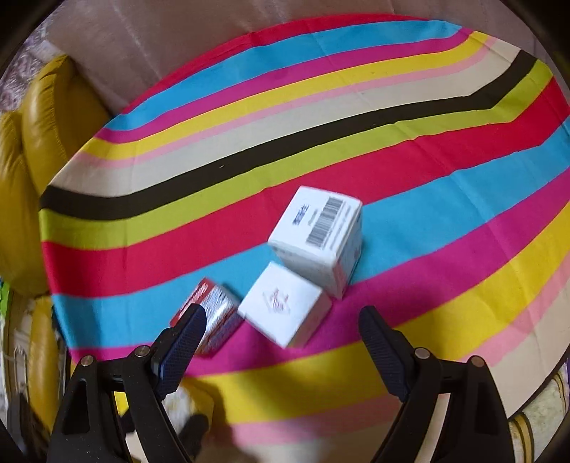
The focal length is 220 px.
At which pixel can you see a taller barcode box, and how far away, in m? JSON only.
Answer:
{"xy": [320, 234], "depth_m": 0.102}

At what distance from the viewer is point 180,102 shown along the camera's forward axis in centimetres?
29.9

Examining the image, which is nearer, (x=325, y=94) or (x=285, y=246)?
(x=285, y=246)

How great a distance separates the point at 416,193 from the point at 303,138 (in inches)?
5.85

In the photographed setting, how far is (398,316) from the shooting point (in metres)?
0.128

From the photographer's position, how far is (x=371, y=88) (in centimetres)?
25.9

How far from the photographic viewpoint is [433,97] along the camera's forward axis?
0.224 metres

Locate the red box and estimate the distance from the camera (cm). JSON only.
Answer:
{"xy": [213, 315], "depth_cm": 14.4}

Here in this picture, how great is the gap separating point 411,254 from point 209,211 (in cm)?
20.1

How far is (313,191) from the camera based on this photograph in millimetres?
114

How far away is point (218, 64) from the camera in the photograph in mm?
281

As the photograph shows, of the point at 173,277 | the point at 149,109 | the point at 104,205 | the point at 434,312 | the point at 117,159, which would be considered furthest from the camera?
the point at 149,109

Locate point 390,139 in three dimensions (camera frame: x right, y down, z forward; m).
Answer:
(0.123, -0.118, 0.206)

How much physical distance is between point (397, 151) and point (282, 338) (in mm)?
210

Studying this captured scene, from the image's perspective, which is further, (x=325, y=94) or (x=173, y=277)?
(x=325, y=94)

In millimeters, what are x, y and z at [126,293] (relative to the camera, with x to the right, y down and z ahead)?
(-180, 57, 206)

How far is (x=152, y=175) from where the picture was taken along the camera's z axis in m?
0.272

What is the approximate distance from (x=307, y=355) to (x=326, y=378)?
0.021 meters

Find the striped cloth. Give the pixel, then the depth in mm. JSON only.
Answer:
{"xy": [249, 160], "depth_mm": 254}

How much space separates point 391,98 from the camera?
24.3 centimetres

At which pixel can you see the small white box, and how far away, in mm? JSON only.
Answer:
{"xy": [283, 303], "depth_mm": 118}
